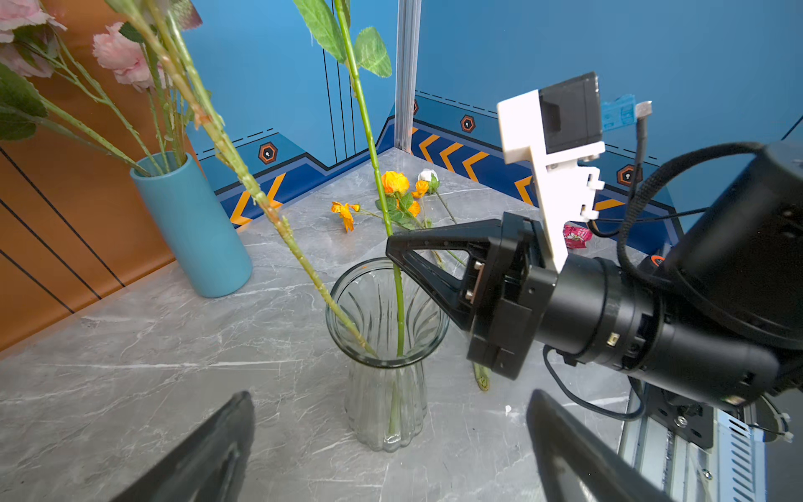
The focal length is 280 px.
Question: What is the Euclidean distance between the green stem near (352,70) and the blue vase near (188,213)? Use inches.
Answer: 13.2 inches

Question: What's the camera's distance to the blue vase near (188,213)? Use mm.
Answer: 387 millimetres

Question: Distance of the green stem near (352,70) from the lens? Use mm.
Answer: 178 millimetres

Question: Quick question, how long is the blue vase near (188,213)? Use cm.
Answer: 20.5 centimetres

